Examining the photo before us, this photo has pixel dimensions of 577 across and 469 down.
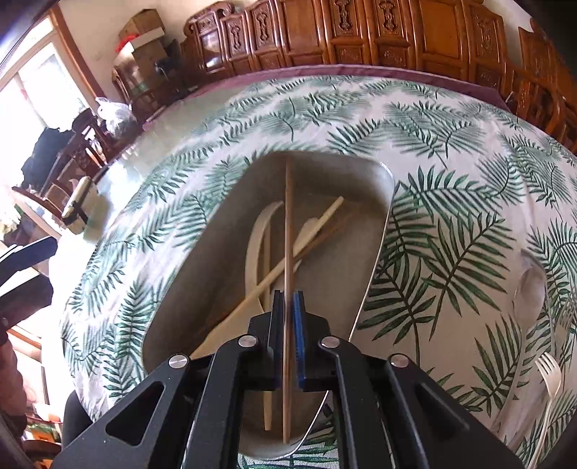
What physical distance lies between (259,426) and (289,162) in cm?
21.5

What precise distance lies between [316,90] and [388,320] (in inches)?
17.45

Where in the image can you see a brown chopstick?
(288,230)

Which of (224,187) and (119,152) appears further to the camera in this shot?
(119,152)

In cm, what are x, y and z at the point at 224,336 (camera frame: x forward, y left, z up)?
(14.1, 4.3, -6.5)

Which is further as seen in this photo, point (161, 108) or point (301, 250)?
point (161, 108)

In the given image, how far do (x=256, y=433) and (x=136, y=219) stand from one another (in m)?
0.34

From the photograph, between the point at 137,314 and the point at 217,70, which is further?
the point at 217,70

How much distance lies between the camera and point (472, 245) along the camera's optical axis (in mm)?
146

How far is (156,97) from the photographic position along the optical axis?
117.2 cm

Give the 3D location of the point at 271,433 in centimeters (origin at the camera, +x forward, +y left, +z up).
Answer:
(11.2, 1.1, -13.1)

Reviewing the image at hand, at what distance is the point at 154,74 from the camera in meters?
1.06

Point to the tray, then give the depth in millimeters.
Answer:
[202, 288], 162 millimeters

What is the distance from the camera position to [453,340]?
11.6 centimetres

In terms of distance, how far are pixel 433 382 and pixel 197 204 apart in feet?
0.94

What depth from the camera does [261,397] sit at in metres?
0.13

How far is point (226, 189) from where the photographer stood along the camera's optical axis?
26.5 centimetres

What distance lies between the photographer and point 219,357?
6.7 cm

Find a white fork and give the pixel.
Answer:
(550,375)

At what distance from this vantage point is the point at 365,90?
341 millimetres
